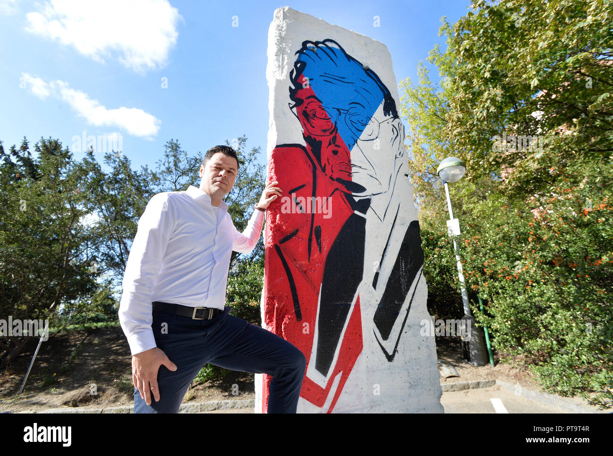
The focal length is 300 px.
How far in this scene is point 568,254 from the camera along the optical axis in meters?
4.69

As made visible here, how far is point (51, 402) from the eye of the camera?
657cm

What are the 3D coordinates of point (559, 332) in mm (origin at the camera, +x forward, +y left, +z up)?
(4656, -3979, -1640)

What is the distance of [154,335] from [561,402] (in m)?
6.01

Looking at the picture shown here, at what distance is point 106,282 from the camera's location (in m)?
9.78

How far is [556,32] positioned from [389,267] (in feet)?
20.9

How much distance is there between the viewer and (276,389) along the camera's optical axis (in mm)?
2121

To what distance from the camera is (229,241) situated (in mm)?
2393

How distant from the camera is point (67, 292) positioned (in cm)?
901

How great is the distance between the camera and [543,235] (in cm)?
505

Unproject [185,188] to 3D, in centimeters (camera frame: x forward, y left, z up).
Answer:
(994, 405, 132)

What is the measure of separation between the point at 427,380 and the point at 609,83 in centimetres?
751

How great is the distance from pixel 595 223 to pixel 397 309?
358cm

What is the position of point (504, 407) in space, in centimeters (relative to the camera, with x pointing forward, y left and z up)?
(498, -333, -301)

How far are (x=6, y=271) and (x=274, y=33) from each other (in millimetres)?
9186

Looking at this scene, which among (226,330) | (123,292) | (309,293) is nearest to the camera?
(123,292)

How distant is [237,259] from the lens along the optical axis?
8109 millimetres

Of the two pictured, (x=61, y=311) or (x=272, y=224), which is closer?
(x=272, y=224)

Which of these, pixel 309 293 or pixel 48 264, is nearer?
pixel 309 293

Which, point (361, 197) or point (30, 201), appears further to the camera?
point (30, 201)

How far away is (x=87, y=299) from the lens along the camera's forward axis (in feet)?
31.0

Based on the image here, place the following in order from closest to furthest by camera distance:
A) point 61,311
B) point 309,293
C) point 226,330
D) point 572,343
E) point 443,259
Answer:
1. point 226,330
2. point 309,293
3. point 572,343
4. point 443,259
5. point 61,311

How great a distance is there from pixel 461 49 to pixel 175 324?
29.4ft
